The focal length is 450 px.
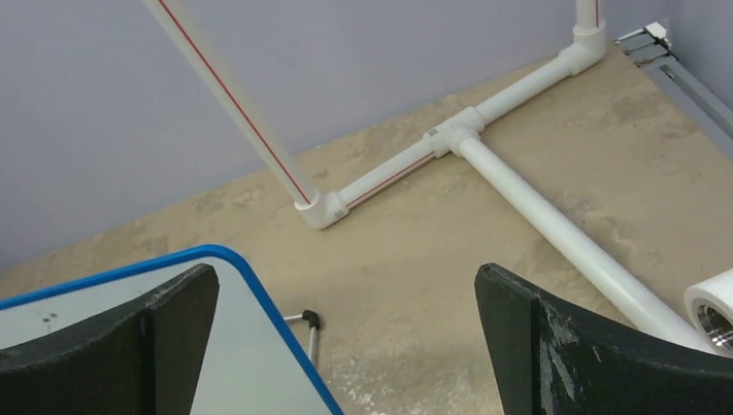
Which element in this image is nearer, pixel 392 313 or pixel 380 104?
pixel 392 313

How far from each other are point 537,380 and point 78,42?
0.652 m

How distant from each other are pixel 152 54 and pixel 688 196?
1.991ft

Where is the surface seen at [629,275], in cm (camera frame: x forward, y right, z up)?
(34.0, 19.8, -5.1)

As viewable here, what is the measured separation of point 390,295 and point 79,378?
38.9cm

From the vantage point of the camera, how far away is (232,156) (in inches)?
26.91

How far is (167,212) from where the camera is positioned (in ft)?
2.368

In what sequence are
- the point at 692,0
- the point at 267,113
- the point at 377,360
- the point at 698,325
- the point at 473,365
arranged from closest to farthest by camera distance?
the point at 698,325 < the point at 473,365 < the point at 377,360 < the point at 692,0 < the point at 267,113

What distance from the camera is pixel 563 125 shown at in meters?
0.502

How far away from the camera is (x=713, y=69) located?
485 millimetres

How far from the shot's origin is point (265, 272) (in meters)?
0.534

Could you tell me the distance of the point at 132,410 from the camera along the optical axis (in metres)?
0.077

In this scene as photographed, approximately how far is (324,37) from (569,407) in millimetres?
551

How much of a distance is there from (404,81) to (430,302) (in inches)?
12.78

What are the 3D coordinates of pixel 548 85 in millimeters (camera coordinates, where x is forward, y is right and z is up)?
(542, 215, 144)

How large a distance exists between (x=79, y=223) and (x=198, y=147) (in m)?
0.299

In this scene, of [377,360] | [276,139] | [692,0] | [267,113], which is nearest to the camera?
[377,360]

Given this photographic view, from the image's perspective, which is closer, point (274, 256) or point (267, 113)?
point (274, 256)

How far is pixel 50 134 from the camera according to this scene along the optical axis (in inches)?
25.23

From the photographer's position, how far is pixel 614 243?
0.386 metres

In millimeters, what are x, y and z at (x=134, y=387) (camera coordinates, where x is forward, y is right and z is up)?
(79, -43, -33)

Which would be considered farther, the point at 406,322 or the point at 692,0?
the point at 692,0

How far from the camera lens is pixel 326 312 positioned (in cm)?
45.8
